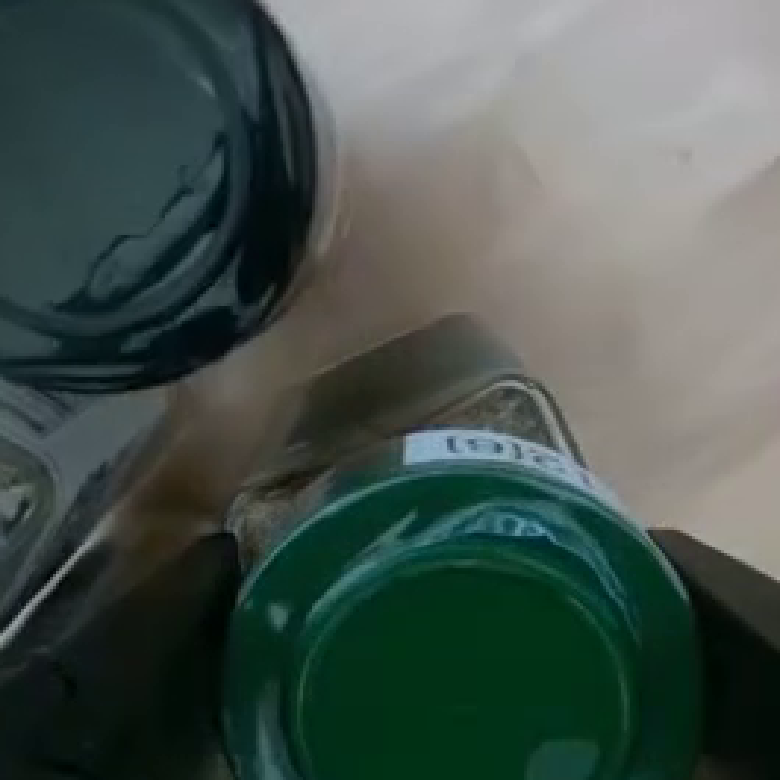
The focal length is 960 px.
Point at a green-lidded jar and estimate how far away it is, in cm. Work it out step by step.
Position in the image: (463, 672)
Endpoints: (228, 671), (699, 671)
Size in the image = 699 - 228 = 471 px
True size ≈ 4.2 cm
Depth = focal length · true size / size in the image = 960 · 4.2 / 471 = 8.6 cm
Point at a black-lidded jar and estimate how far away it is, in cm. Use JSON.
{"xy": [95, 166], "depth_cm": 8.9}
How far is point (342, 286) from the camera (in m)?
0.196
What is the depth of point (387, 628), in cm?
8.0
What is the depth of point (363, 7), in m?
0.185
